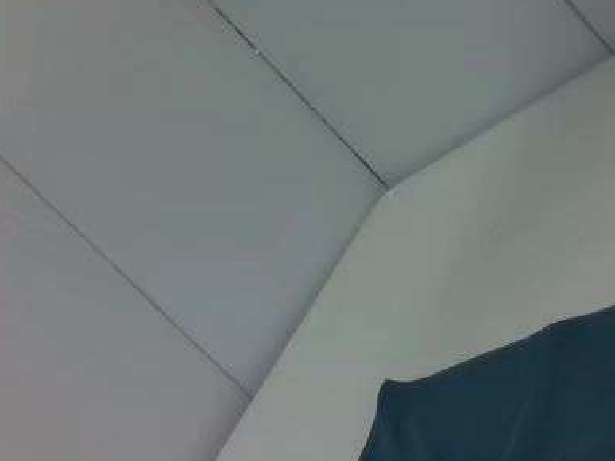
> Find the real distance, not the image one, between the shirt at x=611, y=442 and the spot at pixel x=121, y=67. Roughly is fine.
838 millimetres
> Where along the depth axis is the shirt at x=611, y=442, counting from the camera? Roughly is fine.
558 millimetres
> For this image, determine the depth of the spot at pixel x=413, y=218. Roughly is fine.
1175 millimetres
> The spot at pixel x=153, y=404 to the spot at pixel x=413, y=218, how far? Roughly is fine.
380 millimetres
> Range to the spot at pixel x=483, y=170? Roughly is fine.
1109 millimetres
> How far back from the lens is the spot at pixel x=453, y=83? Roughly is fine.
1204 millimetres
